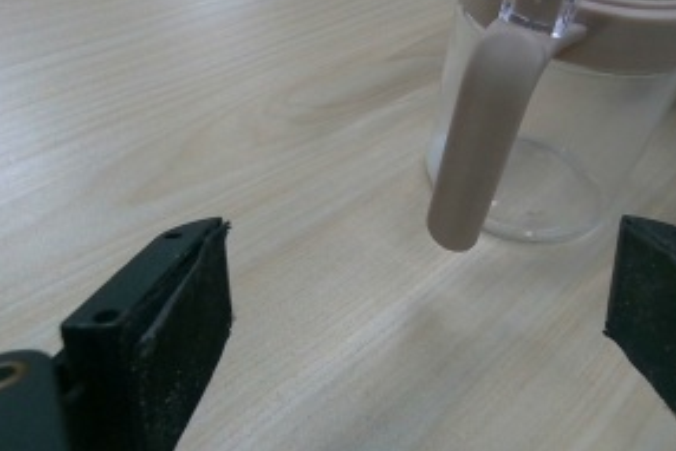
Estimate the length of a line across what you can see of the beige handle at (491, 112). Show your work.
Actual span ≈ 6.6 cm
Edges: (430, 232), (533, 32)
Span in pixels = √((533 − 430)² + (232 − 32)²) = 225 px
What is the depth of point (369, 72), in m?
0.277
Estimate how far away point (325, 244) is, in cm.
19.0
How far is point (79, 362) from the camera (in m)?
0.064
